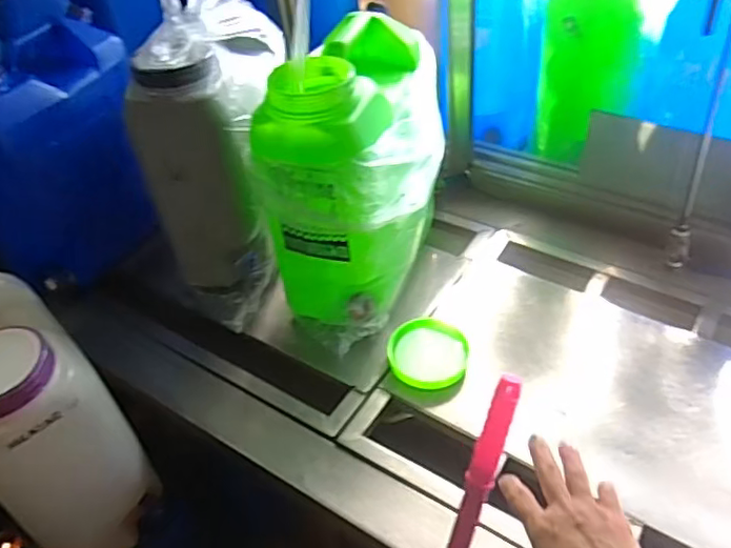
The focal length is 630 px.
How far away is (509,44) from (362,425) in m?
0.801

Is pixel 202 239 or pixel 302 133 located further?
pixel 202 239

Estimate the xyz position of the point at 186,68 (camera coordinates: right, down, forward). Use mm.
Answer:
(-250, -286, 875)

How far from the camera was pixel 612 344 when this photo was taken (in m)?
0.977

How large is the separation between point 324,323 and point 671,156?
0.623 metres

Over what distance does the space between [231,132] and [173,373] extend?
0.385 m

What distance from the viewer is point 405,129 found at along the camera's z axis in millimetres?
881

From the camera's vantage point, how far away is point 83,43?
1.056 metres

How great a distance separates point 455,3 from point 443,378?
0.633m

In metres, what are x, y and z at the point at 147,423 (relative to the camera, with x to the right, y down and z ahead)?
(-0.471, 0.322, 1.379)

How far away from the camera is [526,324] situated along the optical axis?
3.397 feet

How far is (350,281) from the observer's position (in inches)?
38.55

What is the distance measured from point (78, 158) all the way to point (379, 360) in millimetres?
633

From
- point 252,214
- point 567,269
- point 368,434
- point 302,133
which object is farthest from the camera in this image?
point 567,269

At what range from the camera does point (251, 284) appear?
1111 mm

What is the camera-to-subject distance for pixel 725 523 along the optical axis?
789mm

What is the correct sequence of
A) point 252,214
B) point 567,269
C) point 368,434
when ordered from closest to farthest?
1. point 368,434
2. point 252,214
3. point 567,269

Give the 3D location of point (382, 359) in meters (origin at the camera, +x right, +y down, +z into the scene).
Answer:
(0.026, 0.131, 0.982)

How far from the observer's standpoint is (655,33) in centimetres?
109.6

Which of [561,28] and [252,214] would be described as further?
[561,28]

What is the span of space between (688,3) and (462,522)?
88.0cm

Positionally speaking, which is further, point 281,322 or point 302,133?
point 281,322

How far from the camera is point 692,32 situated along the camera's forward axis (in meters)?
1.021
